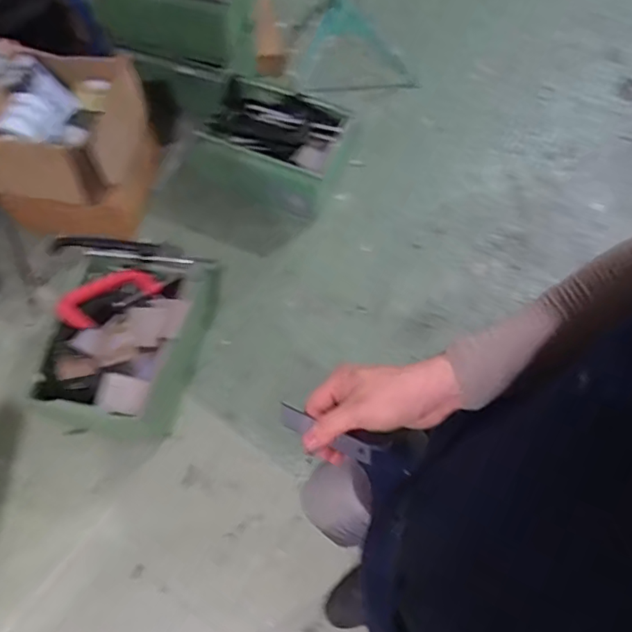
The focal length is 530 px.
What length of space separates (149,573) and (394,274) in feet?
3.708

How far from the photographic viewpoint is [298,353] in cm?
171.3

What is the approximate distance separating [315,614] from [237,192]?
1297 millimetres

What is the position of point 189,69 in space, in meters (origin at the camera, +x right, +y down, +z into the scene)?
(-0.461, -0.895, 1.942)

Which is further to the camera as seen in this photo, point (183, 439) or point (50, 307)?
point (50, 307)

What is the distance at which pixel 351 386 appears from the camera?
47.9cm

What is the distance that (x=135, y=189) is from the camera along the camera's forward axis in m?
1.859

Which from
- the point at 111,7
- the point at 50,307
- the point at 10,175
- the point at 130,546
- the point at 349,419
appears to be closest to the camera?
the point at 349,419

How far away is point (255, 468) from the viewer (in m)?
1.470

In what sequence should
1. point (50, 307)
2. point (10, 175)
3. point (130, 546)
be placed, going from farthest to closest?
point (50, 307) > point (10, 175) > point (130, 546)

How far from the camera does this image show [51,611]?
4.279 feet

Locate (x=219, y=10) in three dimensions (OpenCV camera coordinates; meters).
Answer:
(-0.310, -0.978, 1.712)

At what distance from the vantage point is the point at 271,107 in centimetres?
185.5

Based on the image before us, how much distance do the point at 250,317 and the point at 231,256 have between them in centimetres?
20.7

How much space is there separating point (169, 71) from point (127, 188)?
48.5 centimetres

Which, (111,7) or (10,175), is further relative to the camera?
(111,7)

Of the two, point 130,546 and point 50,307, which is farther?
point 50,307

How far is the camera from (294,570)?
134.3 cm

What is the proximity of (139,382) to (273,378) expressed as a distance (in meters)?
0.483

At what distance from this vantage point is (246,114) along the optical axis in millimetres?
1831

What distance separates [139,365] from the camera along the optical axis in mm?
1357

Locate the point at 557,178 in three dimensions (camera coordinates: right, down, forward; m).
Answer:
(0.925, -0.528, 2.048)

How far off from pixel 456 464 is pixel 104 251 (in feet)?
4.502
